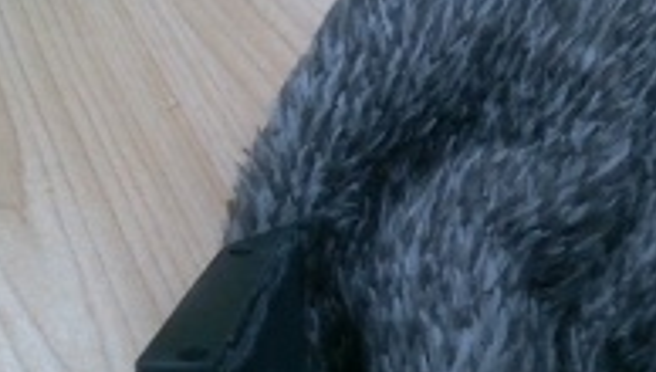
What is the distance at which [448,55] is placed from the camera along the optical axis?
11.1 cm

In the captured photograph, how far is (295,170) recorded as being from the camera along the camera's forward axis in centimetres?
10.6

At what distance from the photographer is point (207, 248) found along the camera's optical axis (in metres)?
0.154

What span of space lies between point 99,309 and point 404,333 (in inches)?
3.06

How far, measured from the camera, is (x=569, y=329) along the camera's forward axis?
0.099 meters

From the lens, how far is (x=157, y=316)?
5.81 inches

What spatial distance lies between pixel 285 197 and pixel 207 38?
8.9cm

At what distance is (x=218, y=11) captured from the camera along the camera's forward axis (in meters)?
0.188

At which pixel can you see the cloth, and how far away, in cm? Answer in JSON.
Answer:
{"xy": [529, 241], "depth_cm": 10.0}

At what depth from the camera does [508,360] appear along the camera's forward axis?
90mm

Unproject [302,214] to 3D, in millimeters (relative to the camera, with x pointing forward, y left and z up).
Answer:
(105, 3, -4)

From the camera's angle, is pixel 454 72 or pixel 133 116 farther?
pixel 133 116

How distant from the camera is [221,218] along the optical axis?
0.518ft

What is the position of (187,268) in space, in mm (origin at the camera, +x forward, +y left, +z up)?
(152, 28, -17)

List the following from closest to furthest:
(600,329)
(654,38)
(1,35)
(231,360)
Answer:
1. (231,360)
2. (600,329)
3. (654,38)
4. (1,35)

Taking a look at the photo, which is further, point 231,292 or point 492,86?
point 492,86

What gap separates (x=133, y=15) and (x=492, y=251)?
124 mm
